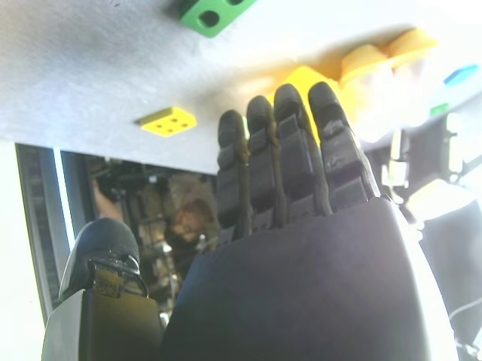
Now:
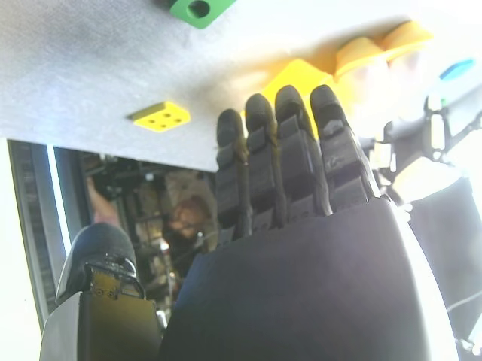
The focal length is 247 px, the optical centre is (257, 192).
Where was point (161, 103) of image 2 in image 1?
[169, 108]
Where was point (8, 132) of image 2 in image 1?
[18, 137]
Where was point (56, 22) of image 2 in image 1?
[70, 31]
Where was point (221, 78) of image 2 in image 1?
[227, 84]
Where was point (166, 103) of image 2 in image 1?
[173, 108]
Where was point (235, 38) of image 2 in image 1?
[242, 46]
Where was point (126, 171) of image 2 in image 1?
[130, 173]
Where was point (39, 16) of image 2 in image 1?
[54, 26]
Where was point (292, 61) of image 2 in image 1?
[298, 68]
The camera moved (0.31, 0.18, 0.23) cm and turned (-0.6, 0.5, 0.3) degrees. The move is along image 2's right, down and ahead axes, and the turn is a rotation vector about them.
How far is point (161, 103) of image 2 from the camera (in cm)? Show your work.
Match in image 1: (169, 108)
Lens distortion: small
With the camera's turn undone = (169, 108) rotated by (0.6, -0.5, -0.3) degrees = (166, 105)
Parallax in x = 166 - 161 = 5 px, too small to triangulate
Estimated depth: about 22.3 cm
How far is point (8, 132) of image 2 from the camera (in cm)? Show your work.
Match in image 1: (18, 137)
Lens distortion: too large to triangulate
Estimated depth: about 19.8 cm
